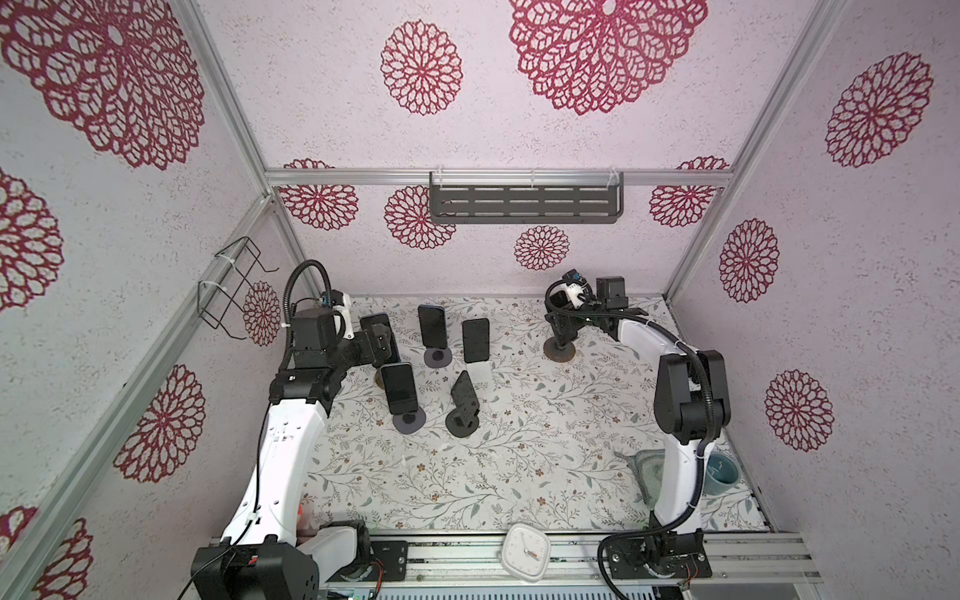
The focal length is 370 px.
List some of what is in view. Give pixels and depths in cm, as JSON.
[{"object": "black phone", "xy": [393, 351], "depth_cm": 97.7}, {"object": "black phone on white stand", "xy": [474, 328], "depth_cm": 96.0}, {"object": "black phone", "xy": [467, 402], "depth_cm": 102.6}, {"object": "dark grey round stand", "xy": [461, 422], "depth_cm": 88.5}, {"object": "purple grey round stand front", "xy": [407, 423], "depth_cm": 95.2}, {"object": "grey round stand back", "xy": [437, 358], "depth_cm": 108.4}]
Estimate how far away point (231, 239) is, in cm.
84.1
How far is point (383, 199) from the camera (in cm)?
101.4
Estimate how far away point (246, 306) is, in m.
0.906
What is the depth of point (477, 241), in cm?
113.1
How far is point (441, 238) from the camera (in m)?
1.118
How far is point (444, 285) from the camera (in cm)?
125.9
